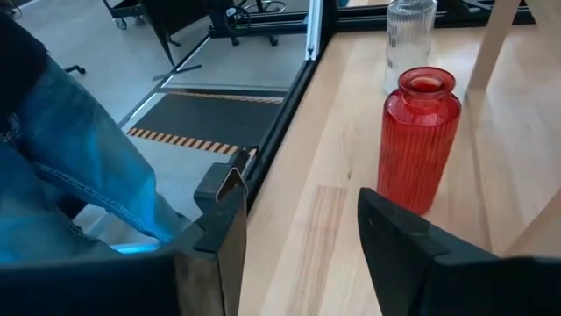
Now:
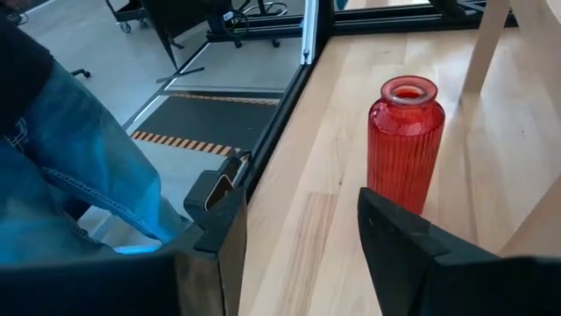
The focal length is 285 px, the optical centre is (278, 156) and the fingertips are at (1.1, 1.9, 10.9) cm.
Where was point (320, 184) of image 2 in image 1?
[329, 178]
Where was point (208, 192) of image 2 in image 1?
[219, 184]
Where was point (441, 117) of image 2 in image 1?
[457, 108]
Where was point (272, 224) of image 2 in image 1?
[281, 217]
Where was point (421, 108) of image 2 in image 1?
[437, 99]
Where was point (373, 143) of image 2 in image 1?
[388, 134]
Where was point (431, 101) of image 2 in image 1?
[447, 92]
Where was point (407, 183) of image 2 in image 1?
[420, 175]
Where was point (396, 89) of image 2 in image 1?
[413, 79]
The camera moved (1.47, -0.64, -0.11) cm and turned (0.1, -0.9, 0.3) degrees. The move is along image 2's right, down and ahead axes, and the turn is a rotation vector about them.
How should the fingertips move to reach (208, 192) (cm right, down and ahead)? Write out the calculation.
Match in image 1: (219, 184)
Lens distortion: small
Without the rotation = (219, 184) rotated by (-0.1, 0.9, -0.3) degrees = (224, 185)
Shift in x = 224 - 208 = 16 px
Pixels from centre = 224 - 278 = -54 px
Depth = (focal length × move right - pixels from centre × move ahead) / shift = (285 × 1.47 - (-54) × (-0.11)) / 16 = (418.95 - 5.94) / 16 = 413.01 / 16 = 25.8 cm
Right of the camera = (x - centre x) × depth / focal length = (208 - 278) × 25.8 / 285 = -6.3 cm
Down from the camera = (y - centre y) × depth / focal length = (192 - 156) × 25.8 / 285 = 3.3 cm
From the fingertips = (right, down, depth) - fingertips = (-6.3, 3.3, 25.8) - (1.1, 1.9, 10.9) = (-7.4, 1.4, 14.9) cm
Is that point where the fingertips would close? no
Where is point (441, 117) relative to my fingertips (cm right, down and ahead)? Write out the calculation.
Match in image 1: (457, 108)
Lens distortion: small
Without the rotation = (457, 108) rotated by (-0.1, 0.9, -0.3) degrees = (463, 107)
Shift in x = 463 - 441 = 22 px
Pixels from centre = 463 - 278 = 185 px
Depth = (focal length × move right - pixels from centre × move ahead) / shift = (285 × 1.47 - 185 × (-0.11)) / 22 = (418.95 - (-20.35)) / 22 = 439.3 / 22 = 20.0 cm
Right of the camera = (x - centre x) × depth / focal length = (441 - 278) × 20.0 / 285 = 11.4 cm
Down from the camera = (y - centre y) × depth / focal length = (117 - 156) × 20.0 / 285 = -2.7 cm
From the fingertips = (right, down, depth) - fingertips = (11.4, -2.7, 20.0) - (1.1, 1.9, 10.9) = (10.3, -4.6, 9.1) cm
Is that point where the fingertips would close? no
